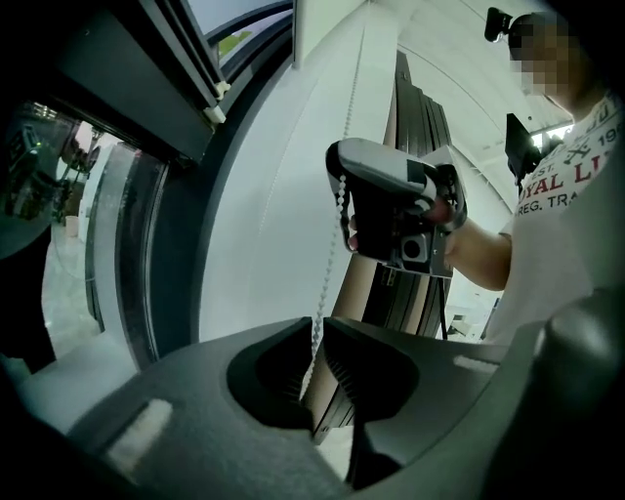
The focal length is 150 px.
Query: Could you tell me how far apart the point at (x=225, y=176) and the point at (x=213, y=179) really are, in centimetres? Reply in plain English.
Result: Approximately 2.3 cm.
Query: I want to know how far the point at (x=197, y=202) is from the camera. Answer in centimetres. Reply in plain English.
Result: The point at (x=197, y=202) sits about 19.2 cm away.
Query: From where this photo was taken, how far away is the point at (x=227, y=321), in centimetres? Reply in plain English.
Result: The point at (x=227, y=321) sits about 23.4 cm away.
